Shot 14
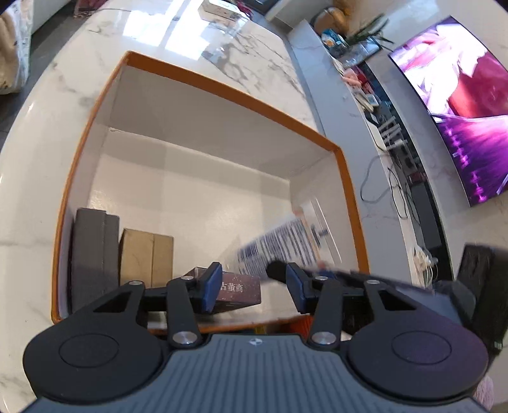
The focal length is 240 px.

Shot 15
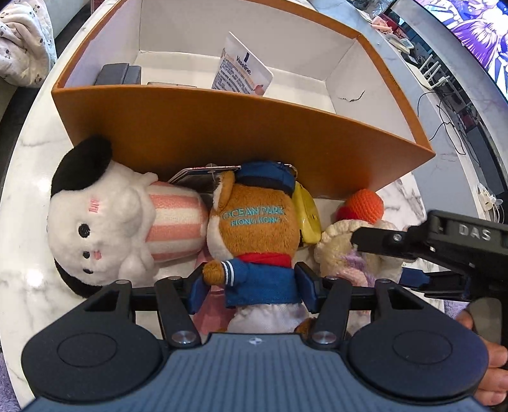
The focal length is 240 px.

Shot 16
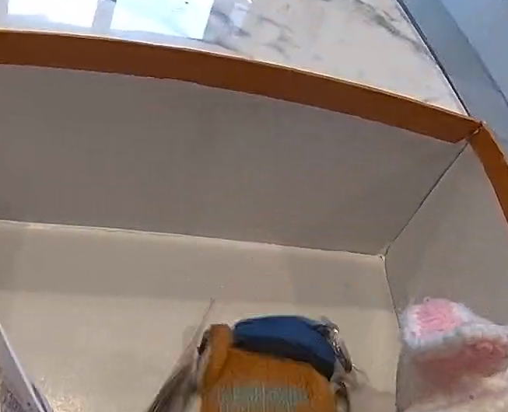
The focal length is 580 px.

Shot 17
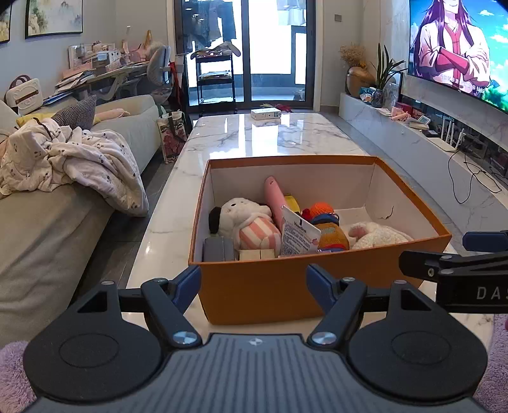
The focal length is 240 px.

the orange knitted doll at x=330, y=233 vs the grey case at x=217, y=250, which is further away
The orange knitted doll is farther.
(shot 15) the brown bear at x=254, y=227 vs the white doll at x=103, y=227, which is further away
My answer is the brown bear.
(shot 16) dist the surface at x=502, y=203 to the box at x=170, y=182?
Roughly 157 mm.
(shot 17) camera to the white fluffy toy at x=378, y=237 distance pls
271 mm or so.
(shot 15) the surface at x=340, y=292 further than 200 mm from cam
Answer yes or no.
No.
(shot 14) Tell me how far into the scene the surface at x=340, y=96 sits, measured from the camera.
Its depth is about 1396 mm.
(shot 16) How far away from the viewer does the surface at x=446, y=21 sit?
Its depth is about 1788 mm.
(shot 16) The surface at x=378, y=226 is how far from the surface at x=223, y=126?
Straight line: 117 mm.
